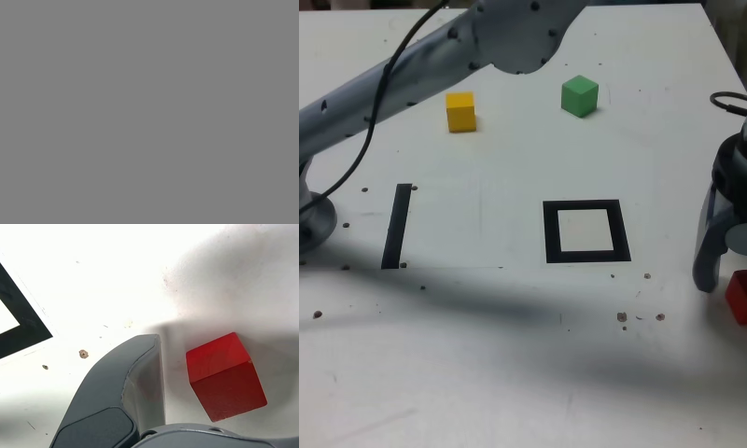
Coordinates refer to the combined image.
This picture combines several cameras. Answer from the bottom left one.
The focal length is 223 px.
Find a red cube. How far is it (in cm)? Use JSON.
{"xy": [224, 376], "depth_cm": 13.6}
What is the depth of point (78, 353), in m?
0.179
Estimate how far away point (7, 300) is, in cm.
15.9
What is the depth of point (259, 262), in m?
0.137
